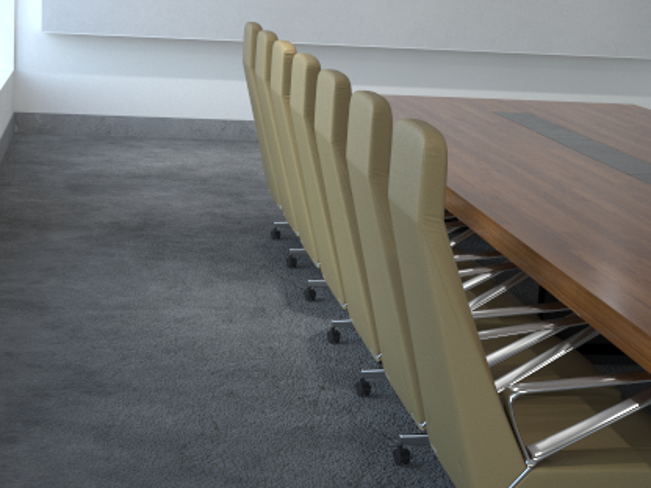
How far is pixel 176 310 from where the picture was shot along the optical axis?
23.7ft

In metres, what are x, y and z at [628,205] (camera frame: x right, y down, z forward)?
(1.28, -0.16, 5.93)

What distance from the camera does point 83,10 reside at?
42.2 feet

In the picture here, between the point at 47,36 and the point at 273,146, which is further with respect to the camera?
the point at 47,36

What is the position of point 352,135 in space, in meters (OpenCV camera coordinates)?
(0.10, -0.39, 5.00)

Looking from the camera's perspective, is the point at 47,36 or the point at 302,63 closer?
the point at 302,63

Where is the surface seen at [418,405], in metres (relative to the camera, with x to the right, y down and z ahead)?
(0.32, 0.56, 4.83)

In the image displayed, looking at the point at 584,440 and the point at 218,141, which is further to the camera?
the point at 218,141

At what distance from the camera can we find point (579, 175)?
666cm

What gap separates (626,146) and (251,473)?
3646 millimetres

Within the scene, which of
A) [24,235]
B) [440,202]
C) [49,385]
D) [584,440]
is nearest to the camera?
[440,202]

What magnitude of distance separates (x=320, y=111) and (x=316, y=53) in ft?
25.7

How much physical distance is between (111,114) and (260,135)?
15.6 ft

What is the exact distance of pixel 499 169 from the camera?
22.0 feet

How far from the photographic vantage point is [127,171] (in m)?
11.4

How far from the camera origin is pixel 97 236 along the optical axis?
8880 millimetres

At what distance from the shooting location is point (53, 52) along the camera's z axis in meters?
13.1

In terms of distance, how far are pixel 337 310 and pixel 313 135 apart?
1.43 meters

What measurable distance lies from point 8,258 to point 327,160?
3.12 metres

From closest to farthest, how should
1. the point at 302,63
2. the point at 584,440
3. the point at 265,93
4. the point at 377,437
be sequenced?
the point at 584,440 < the point at 377,437 < the point at 302,63 < the point at 265,93

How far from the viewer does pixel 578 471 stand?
410cm

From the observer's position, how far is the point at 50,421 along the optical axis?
18.0 ft

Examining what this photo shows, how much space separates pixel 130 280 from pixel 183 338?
1.17 metres
